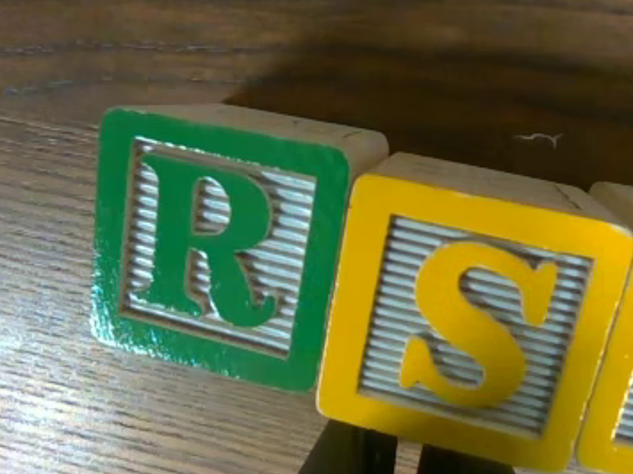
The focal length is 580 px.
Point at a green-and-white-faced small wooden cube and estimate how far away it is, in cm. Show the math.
Position in the image: (227, 177)
Edges: (97, 207), (335, 261)
Span in the image = √((335 - 97)² + (261 - 207)²) = 244 px
Real span ≈ 3.1 cm
Depth = focal length × real span / span in the image = 580 × 3.1 / 244 = 7.4 cm
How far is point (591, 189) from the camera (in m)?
0.09
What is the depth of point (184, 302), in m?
0.07
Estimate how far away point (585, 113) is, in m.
0.09
